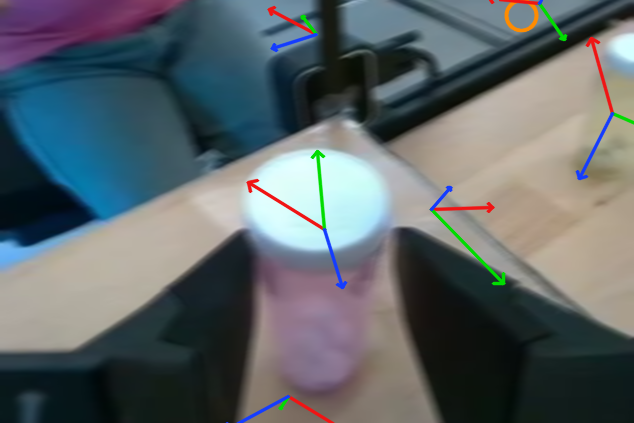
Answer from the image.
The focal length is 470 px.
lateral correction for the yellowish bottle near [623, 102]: Right
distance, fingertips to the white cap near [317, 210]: 0.9 inches
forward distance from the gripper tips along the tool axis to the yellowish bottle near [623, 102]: 3.7 inches
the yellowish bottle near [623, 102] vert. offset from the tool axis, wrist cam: Up: 0.6 inches
